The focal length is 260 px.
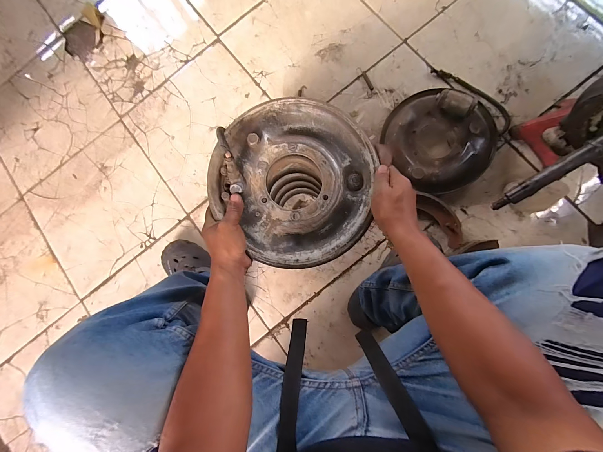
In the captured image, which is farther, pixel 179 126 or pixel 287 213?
pixel 179 126

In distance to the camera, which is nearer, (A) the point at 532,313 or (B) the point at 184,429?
(B) the point at 184,429

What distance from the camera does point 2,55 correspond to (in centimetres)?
90.1

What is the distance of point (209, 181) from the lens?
0.424m

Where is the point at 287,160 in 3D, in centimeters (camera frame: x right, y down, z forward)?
(-2.3, -10.9, 43.8)

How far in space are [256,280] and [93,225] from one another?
0.549 m

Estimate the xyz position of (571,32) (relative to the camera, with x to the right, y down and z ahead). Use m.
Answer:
(0.720, -0.517, 0.697)

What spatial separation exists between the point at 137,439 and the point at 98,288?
2.231ft

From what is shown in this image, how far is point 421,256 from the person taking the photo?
12.96 inches

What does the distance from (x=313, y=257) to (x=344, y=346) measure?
384 mm

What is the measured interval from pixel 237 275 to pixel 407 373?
26.5 cm

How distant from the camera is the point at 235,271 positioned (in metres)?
0.381

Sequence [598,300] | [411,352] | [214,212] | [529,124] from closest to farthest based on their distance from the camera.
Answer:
[598,300] < [411,352] < [214,212] < [529,124]

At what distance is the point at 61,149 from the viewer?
86.2 centimetres

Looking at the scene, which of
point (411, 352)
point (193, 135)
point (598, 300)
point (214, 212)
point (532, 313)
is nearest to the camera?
point (598, 300)

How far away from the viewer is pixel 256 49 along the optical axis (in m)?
0.798

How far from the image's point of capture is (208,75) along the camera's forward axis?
0.810m

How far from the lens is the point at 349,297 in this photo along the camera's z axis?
696 mm

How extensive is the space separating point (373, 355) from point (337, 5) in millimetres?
942

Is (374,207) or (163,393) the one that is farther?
(374,207)

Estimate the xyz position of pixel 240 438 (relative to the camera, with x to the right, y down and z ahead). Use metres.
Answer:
(-0.065, 0.227, 0.279)

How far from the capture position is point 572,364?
0.268 metres

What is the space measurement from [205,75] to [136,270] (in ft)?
2.069
